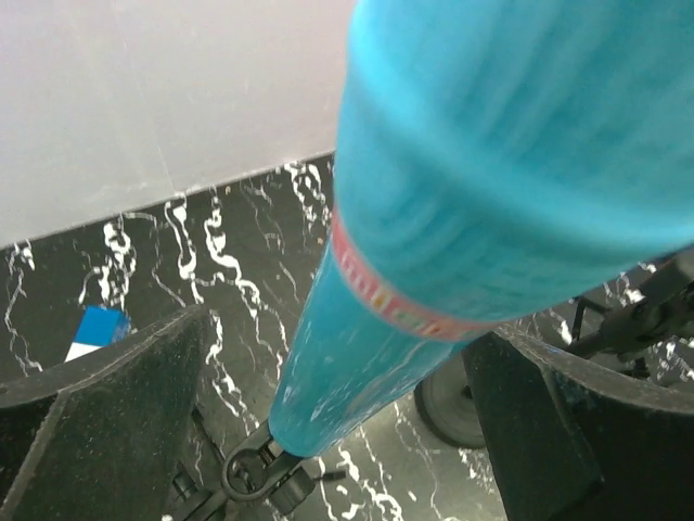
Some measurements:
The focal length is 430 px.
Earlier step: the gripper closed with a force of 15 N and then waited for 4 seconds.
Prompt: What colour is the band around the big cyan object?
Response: The band is a reddish pink.

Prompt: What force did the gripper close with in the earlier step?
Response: The gripper closed with a force of 15 N.

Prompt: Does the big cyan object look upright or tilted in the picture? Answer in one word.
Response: Tilted

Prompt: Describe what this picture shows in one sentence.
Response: A large cyan object with a printed band is between two dark gripper fingers, above a black marble-patterned surface with white veins.

Prompt: How far away does the small blue-and-white block located at (95, 329) sit from the point where this was shot? A rough figure will do. Don't use digits.
Response: four hundred nine millimetres

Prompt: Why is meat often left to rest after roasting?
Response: Resting lets the juices settle back into the meat so that fewer run out when it is cut.

